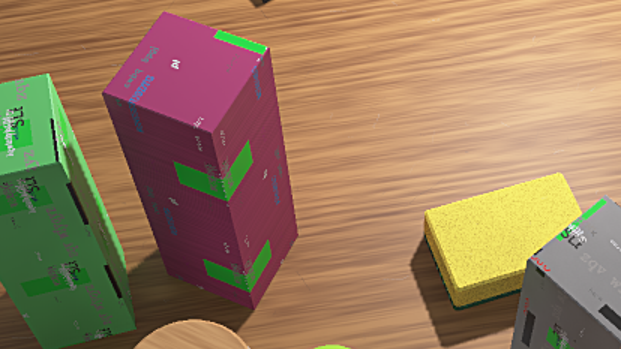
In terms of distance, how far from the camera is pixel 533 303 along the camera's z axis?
62.2 cm

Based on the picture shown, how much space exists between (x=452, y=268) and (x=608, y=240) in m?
0.192

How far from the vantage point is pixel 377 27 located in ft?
3.131

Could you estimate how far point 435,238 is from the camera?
2.601 ft

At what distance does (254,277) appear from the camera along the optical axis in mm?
780

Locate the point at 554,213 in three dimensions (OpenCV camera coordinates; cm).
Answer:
(17.8, 2.8, 79.6)

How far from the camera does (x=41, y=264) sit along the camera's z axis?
2.325 feet

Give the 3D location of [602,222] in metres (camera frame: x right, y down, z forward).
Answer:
(0.162, 0.027, 0.605)

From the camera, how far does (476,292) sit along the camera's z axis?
0.777 meters

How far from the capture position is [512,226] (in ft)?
2.600

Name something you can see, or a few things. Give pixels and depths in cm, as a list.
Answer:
- sponge [495,237]: 78.9 cm
- box [35,210]: 66.2 cm

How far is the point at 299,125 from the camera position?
0.900 metres
